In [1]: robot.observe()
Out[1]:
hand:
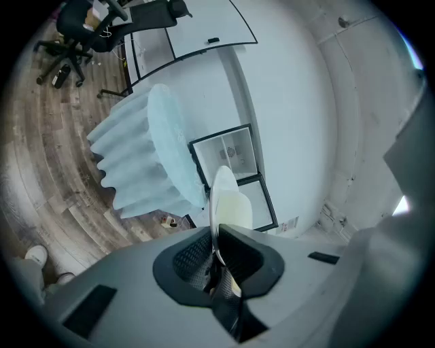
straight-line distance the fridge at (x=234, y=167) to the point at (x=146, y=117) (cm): 79.4
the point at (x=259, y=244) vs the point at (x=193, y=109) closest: point at (x=259, y=244)
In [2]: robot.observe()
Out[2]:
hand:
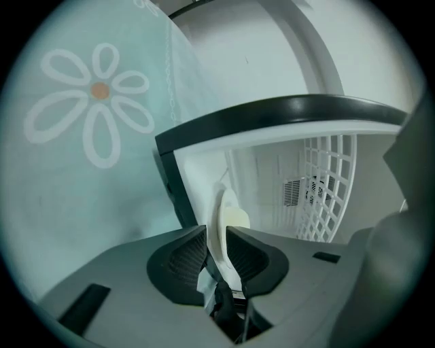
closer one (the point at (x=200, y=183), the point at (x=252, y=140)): point at (x=252, y=140)
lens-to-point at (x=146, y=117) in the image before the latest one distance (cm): 31.2
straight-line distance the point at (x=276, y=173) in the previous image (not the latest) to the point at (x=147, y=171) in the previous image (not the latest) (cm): 146.7
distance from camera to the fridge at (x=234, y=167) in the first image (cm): 96.5
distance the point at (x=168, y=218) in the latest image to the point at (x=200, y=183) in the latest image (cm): 6.8
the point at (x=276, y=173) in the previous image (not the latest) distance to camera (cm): 131.9
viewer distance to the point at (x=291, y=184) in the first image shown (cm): 142.0
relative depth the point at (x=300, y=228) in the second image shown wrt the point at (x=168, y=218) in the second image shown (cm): 13.9
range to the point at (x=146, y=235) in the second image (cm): 9.0
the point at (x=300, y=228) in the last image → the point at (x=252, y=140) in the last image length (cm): 37.5
